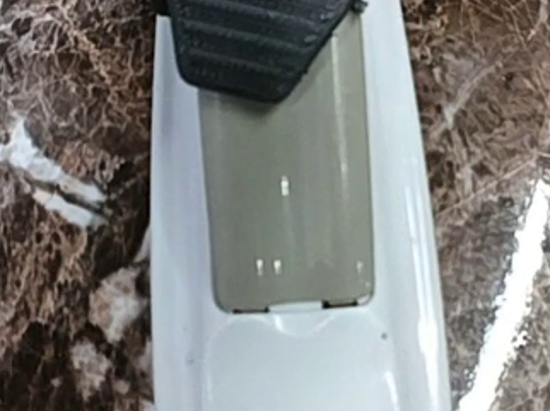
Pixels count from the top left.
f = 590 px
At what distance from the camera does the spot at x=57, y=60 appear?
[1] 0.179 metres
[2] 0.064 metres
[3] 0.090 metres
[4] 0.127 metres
[4] 0.127 metres
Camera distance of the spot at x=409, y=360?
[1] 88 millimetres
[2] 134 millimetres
[1] 88 millimetres
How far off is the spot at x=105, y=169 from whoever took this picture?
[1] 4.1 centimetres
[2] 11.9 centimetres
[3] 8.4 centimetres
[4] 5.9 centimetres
[2] 11.9 centimetres
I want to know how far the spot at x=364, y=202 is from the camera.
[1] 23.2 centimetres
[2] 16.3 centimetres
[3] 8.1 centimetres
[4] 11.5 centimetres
[3] 8.1 centimetres
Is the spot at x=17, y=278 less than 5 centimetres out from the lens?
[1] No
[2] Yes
[1] No
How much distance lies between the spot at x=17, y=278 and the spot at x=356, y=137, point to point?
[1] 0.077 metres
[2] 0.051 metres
[1] 0.077 metres
